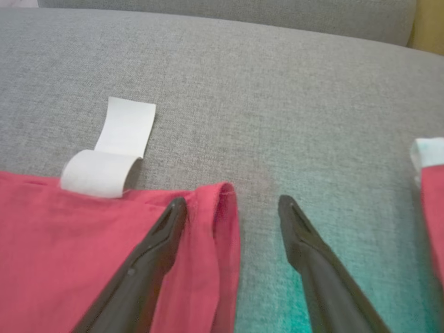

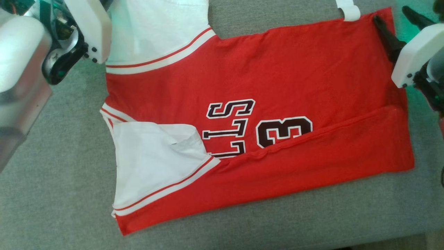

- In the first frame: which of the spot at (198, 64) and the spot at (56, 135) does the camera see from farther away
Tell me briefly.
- The spot at (198, 64) is more distant.
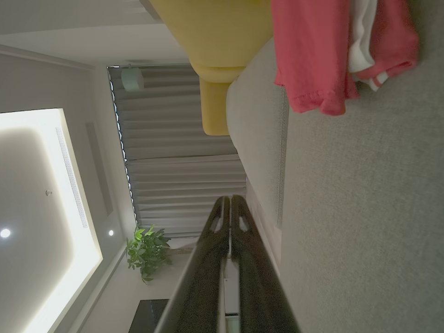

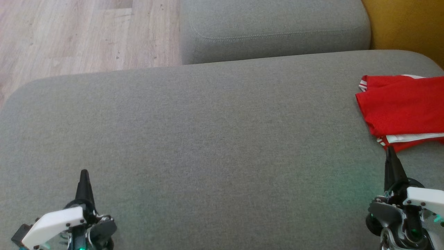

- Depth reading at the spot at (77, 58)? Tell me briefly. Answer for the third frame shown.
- Maybe 2796 mm.
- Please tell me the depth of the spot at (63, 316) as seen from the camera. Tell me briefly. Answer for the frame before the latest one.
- I'd estimate 2371 mm.
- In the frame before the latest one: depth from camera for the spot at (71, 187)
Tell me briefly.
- Somewhere near 3073 mm.
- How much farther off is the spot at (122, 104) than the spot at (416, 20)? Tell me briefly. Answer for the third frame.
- 3558 mm farther.
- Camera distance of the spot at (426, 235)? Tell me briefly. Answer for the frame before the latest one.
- About 119 mm from the camera.
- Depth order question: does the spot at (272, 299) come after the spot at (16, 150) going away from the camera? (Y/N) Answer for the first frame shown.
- N
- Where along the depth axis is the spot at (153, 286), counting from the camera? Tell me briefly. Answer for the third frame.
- I'd say 3179 mm.
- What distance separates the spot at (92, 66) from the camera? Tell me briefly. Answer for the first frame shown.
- 157 mm, roughly.
